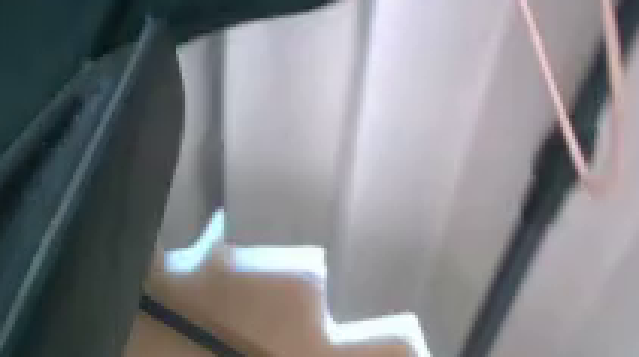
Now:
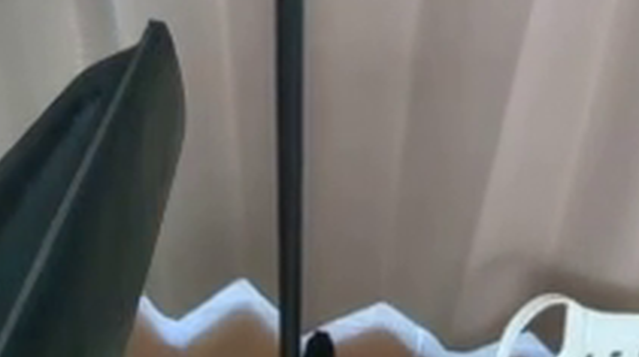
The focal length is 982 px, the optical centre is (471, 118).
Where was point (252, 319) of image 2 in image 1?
out of view
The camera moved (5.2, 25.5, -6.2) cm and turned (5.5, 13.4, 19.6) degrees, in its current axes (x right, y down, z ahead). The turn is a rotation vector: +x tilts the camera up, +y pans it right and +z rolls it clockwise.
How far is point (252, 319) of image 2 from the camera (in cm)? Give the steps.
Same point in image 1: out of view, so can't triangulate
Depth ≈ 141.8 cm
